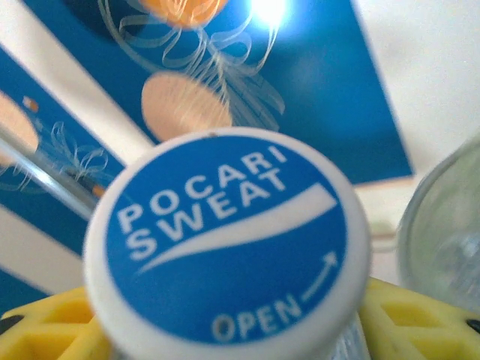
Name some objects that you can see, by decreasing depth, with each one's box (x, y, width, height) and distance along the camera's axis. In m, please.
metal rod: [0, 124, 98, 96]; 0.794 m
clear drinking glass: [398, 135, 82, 178]; 0.237 m

